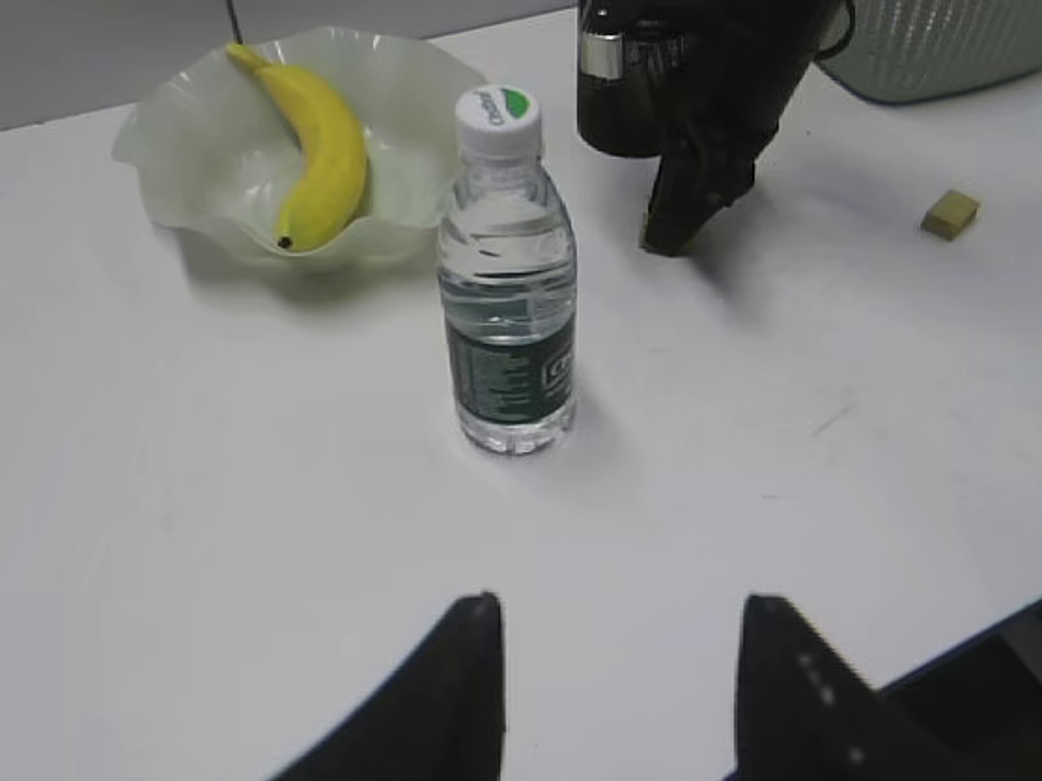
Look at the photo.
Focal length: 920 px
[request] Reading this image like a line of Arabic text, which would you reach first, the yellow eraser or the bottle at pixel [508, 247]?
[reply] The yellow eraser
[request] If the camera were focused on the yellow eraser, would switching to the bottle at pixel [508, 247] mean focusing farther away?
[reply] No
[request] After spinning the image half a turn, is the yellow eraser on the left-hand side?
[reply] Yes
[request] At a constant speed, which of the yellow eraser or the bottle at pixel [508, 247] would the camera reach sooner if heading straight for it?
[reply] The bottle
